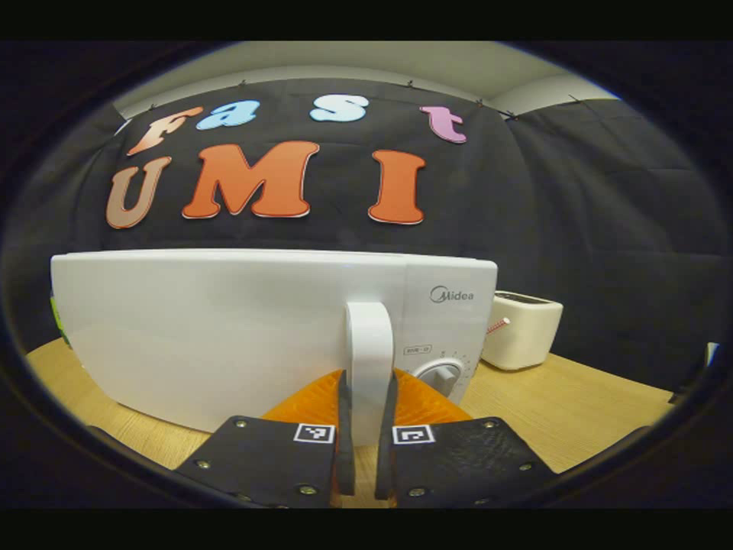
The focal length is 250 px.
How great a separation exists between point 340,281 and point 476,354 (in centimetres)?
12.3

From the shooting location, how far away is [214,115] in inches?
23.46

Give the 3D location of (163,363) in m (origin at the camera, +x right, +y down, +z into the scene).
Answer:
(-0.155, 0.076, 0.126)

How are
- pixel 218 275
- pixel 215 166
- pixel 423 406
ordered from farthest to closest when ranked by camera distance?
pixel 215 166, pixel 218 275, pixel 423 406

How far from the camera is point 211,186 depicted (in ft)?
1.942

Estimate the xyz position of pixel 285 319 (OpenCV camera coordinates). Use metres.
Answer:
(-0.049, 0.030, 0.138)

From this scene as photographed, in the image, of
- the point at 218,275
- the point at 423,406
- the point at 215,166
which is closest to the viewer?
the point at 423,406

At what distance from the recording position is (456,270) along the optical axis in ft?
0.501

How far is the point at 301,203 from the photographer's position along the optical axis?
2.173 ft

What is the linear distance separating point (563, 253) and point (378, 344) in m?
0.718

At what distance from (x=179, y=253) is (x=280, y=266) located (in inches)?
2.74

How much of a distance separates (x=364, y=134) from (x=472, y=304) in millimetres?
807

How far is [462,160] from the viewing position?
0.797 metres

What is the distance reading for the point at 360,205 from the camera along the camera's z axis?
704 mm

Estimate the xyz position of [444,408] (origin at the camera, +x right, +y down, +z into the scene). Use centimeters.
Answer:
(3.6, 6.9, 9.2)

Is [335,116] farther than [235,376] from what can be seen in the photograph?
Yes

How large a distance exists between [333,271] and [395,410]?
90 mm

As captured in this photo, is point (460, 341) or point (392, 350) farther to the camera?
point (460, 341)

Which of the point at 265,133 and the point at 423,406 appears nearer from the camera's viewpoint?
the point at 423,406

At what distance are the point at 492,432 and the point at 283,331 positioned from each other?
0.126 metres

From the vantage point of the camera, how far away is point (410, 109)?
0.770 m

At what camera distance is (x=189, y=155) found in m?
0.568

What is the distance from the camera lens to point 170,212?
1.847 ft
